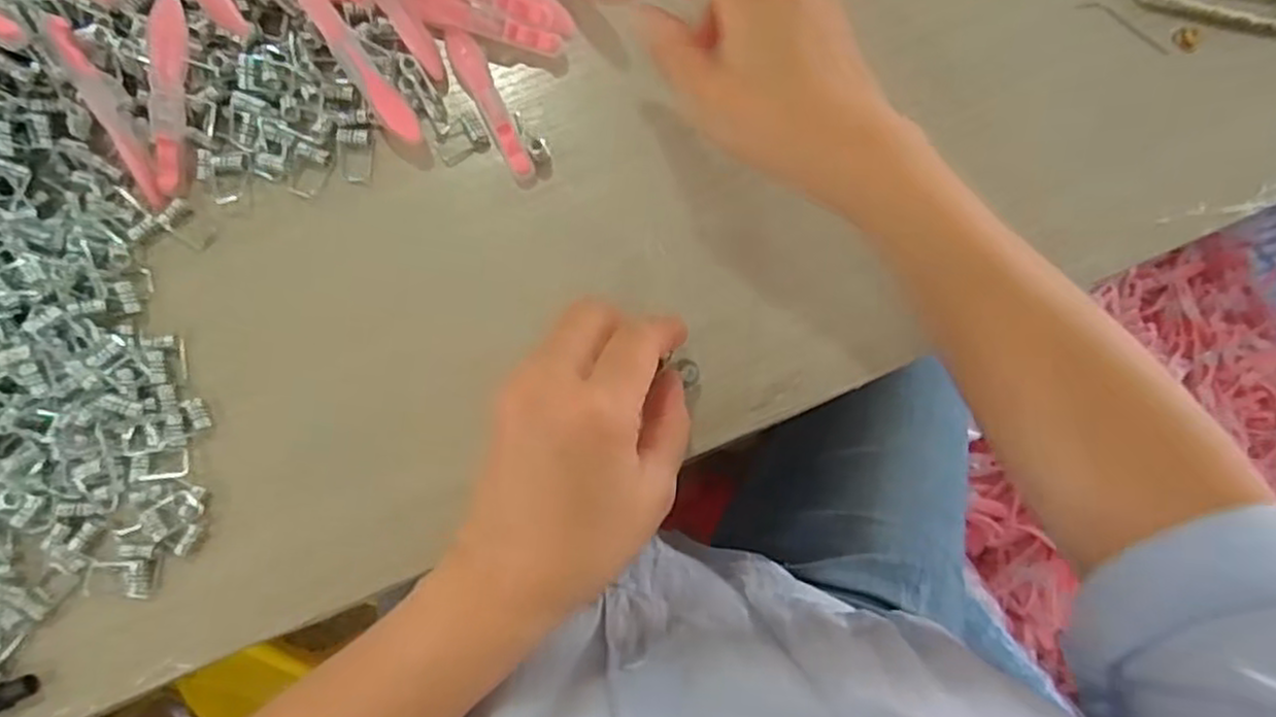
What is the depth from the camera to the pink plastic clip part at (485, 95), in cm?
33.9
